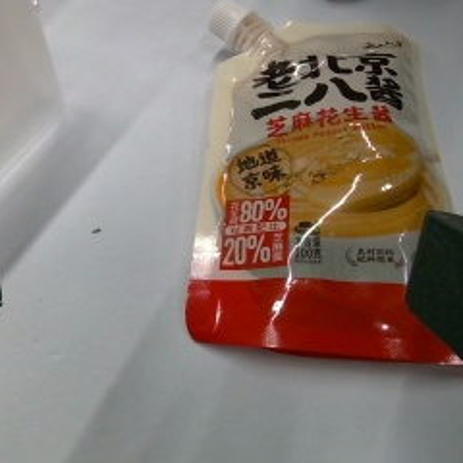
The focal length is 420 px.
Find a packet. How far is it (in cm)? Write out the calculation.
Location: (323, 188)
Endpoints: (205, 173), (446, 194)
Apparent span = sqrt((446 - 205)**2 + (194 - 173)**2) = 242 px
Actual span ~ 8.6 cm
Depth = focal length * actual span / apparent span = 420 * 8.6 / 242 = 14.9 cm
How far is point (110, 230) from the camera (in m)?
0.168
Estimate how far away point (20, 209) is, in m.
0.182
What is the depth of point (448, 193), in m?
0.152
